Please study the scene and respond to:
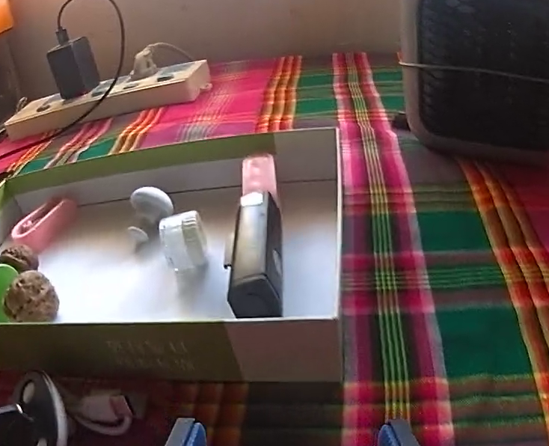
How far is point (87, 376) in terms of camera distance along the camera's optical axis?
7.06 inches

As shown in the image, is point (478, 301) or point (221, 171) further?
point (221, 171)

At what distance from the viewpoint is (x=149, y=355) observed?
0.16 meters

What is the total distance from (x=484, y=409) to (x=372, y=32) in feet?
1.68

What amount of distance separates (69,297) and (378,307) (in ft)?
0.53

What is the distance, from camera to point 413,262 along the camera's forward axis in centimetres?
21.3

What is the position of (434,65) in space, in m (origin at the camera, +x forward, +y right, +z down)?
(0.258, 0.094, -0.099)

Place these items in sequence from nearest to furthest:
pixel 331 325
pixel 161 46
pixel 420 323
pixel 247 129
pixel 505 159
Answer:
pixel 331 325
pixel 420 323
pixel 505 159
pixel 247 129
pixel 161 46

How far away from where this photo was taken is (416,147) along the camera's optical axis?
11.99 inches

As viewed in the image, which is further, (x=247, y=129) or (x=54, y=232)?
(x=247, y=129)

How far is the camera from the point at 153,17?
586mm

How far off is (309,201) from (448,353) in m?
0.12

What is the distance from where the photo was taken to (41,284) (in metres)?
0.21

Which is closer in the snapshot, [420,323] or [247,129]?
[420,323]

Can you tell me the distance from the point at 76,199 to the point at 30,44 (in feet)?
1.58

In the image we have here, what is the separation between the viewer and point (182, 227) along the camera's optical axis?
0.21 metres

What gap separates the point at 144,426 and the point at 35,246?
0.532ft

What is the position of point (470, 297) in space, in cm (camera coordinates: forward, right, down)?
(18.8, 8.6, 3.0)

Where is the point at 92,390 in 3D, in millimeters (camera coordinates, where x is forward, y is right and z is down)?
(174, -78, 67)

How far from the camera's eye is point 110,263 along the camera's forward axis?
24.7 cm

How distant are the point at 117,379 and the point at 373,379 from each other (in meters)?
0.11

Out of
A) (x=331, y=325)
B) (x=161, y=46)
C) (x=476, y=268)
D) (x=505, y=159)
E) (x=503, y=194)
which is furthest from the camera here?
(x=161, y=46)

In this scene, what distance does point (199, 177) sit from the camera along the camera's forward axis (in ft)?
0.93
